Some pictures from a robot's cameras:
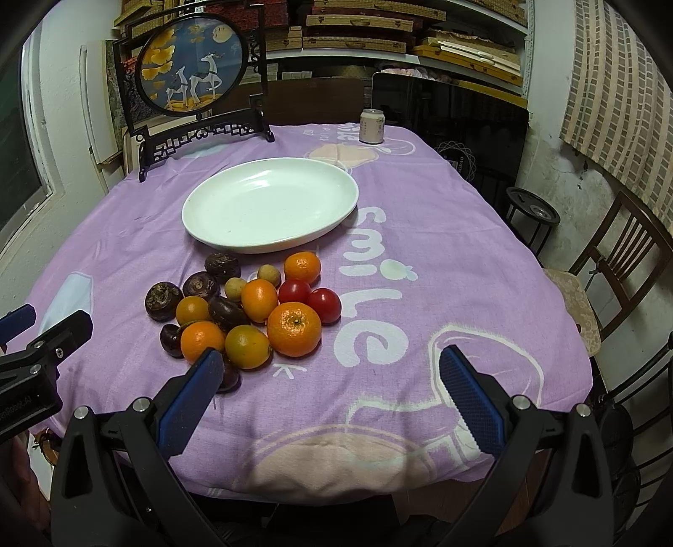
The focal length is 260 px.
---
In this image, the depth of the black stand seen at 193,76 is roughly 44.6 centimetres.
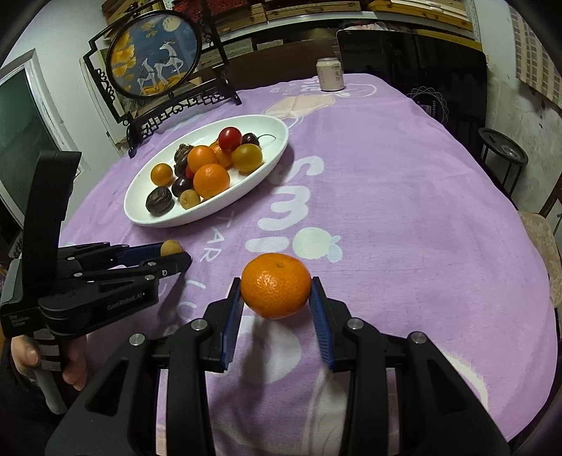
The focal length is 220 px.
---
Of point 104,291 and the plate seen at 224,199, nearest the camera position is point 104,291.
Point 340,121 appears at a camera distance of 30.8 centimetres.
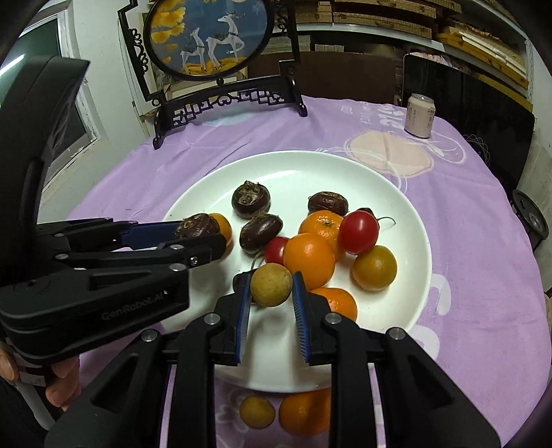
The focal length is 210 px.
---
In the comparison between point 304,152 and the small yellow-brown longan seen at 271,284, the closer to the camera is the small yellow-brown longan seen at 271,284.
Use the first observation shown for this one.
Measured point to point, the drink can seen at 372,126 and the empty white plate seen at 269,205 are 39.6 centimetres apart.
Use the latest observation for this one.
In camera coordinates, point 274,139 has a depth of 37.4 centimetres.
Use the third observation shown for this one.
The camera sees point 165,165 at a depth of 34.9 centimetres.
